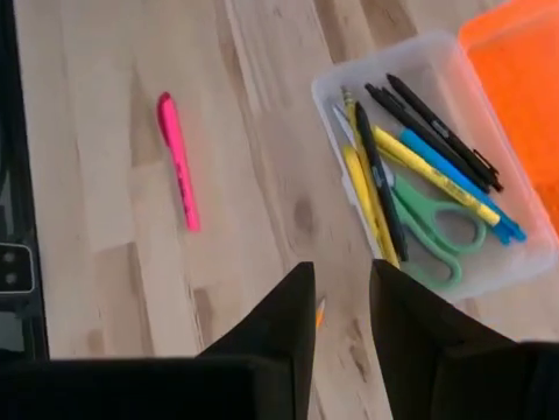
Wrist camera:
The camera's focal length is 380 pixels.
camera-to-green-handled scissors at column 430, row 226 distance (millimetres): 299
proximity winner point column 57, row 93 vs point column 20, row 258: point column 20, row 258
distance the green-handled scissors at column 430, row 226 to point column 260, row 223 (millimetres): 146
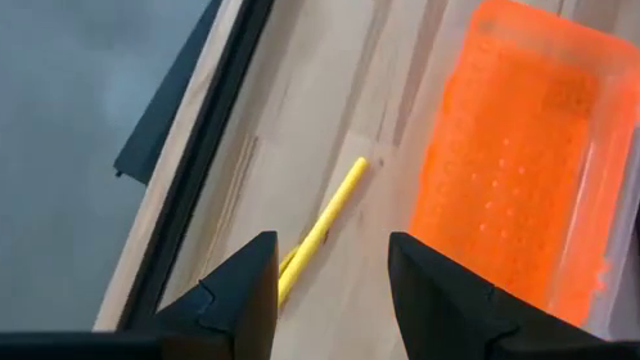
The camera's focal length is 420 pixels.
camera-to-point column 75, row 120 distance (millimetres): 1364
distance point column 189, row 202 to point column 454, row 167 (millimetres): 217
